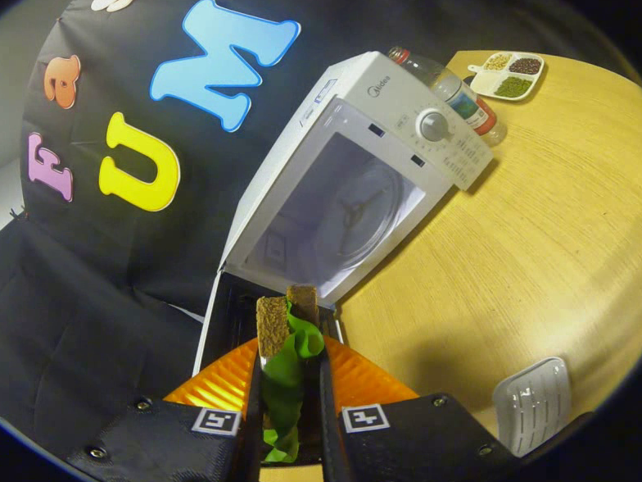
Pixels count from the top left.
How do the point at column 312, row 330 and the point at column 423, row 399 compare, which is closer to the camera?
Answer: The point at column 423, row 399
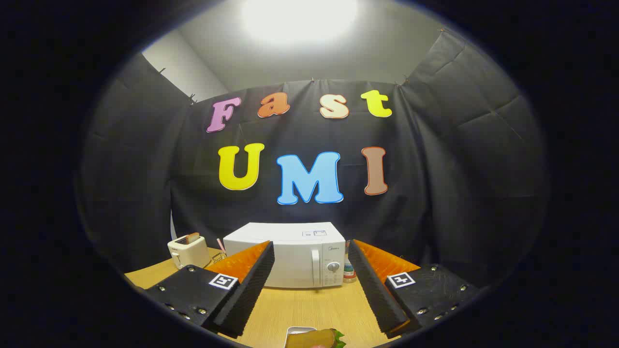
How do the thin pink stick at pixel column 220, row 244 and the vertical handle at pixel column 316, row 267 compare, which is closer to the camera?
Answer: The vertical handle
